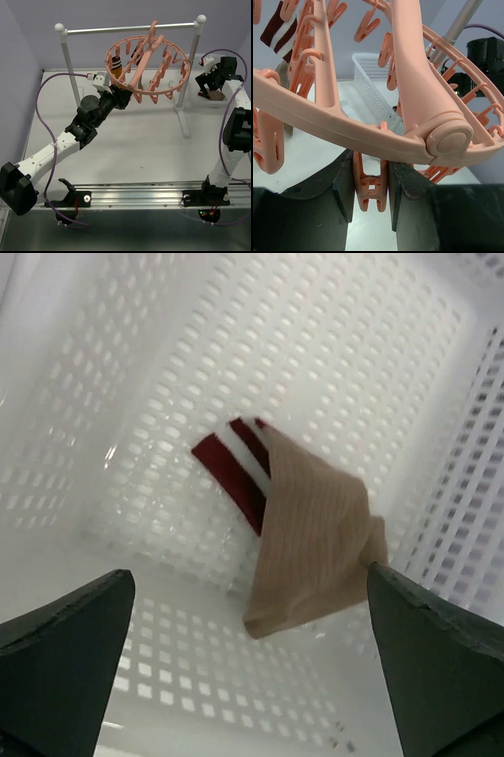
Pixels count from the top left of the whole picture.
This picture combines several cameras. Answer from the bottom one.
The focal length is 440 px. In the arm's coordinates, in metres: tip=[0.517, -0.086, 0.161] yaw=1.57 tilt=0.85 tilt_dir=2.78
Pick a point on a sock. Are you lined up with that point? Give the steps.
Sock: pixel (308, 528)
Spot straight below the gripper: (178, 533)
Gap right in the picture: about 0.076 m
Gap up in the picture: about 0.002 m
Picture right, in the arm's axes = (cos(yaw), sin(yaw)) = (cos(1.57), sin(1.57)) = (0.001, 1.000)
Picture up, in the arm's axes = (-sin(yaw), cos(yaw)) = (-1.000, 0.001)
Move = gap right * picture right + gap up * picture up = 0.076 * (0.001, 1.000) + 0.002 * (-1.000, 0.001) = (-0.002, 0.076) m
Target = tip + move = (0.517, -0.086) + (-0.002, 0.076) = (0.515, -0.010) m
Length of the move = sqrt((-0.002)^2 + 0.076^2) = 0.076 m
Lined up (within 0.02 m)? 0.076 >= 0.02, so no
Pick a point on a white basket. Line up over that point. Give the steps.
White basket: pixel (438, 396)
Spot straight below the gripper: (178, 533)
Gap right in the picture: about 0.195 m
Gap up in the picture: about 0.093 m
Picture right, in the arm's axes = (cos(yaw), sin(yaw)) = (cos(1.57), sin(1.57)) = (0.001, 1.000)
Picture up, in the arm's axes = (-sin(yaw), cos(yaw)) = (-1.000, 0.001)
Move = gap right * picture right + gap up * picture up = 0.195 * (0.001, 1.000) + 0.093 * (-1.000, 0.001) = (-0.093, 0.195) m
Target = tip + move = (0.517, -0.086) + (-0.093, 0.195) = (0.424, 0.109) m
Length of the move = sqrt((-0.093)^2 + 0.195^2) = 0.216 m
Lined up already (within 0.02 m)? 0.216 >= 0.02, so no
